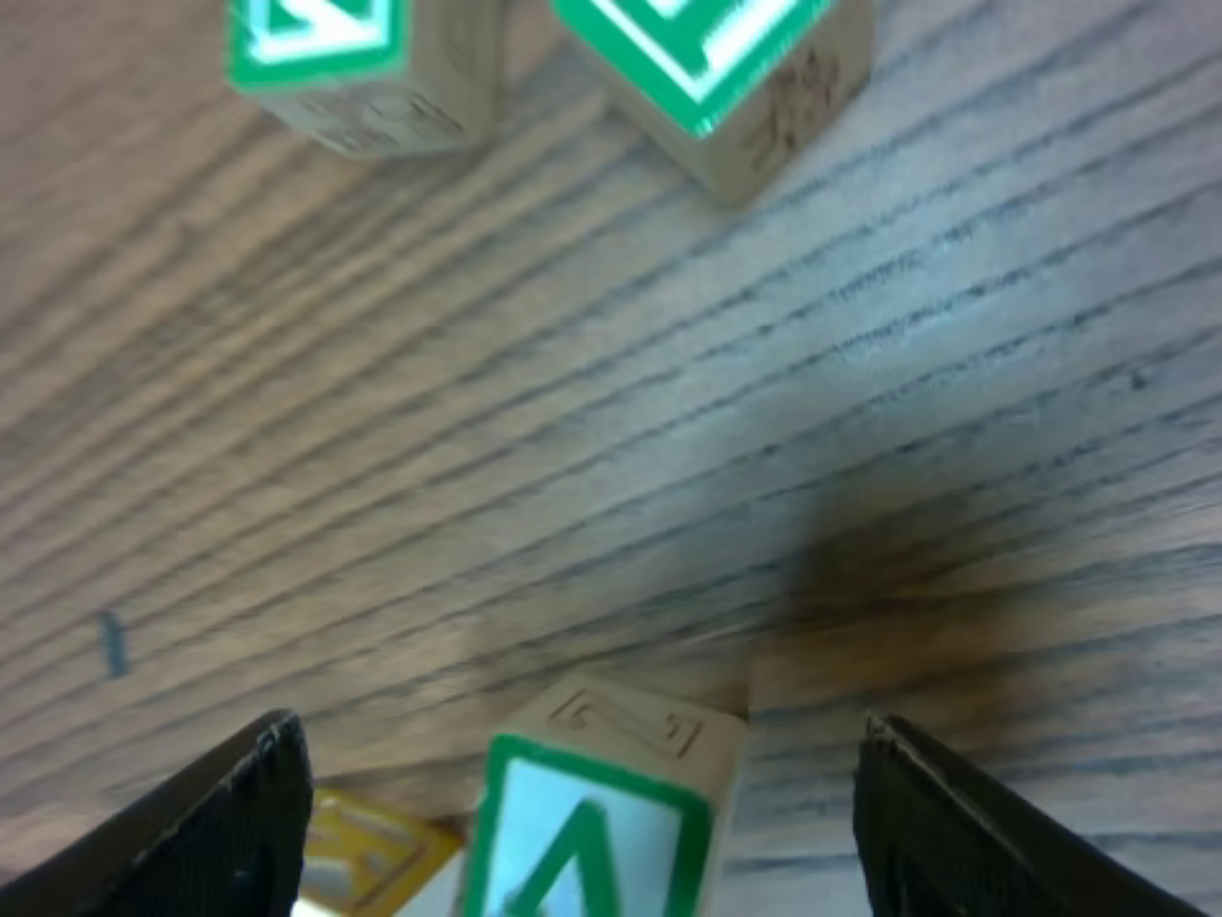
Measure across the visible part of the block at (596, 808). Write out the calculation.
Real size ≈ 3.0 cm
Edges: (485, 789), (726, 831)
Size in the image = √((726 - 485)² + (831 - 789)²) = 245 px
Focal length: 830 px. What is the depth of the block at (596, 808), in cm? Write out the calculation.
Distance = focal length × real size / size in the image = 830 × 3.0 / 245 = 10.2 cm
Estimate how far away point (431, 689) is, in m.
0.142
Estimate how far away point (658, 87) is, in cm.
9.9
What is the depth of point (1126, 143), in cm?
11.0
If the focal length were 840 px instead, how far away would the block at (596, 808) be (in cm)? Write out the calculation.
Distance = focal length × real size / size in the image = 840 × 3.0 / 245 = 10.3 cm
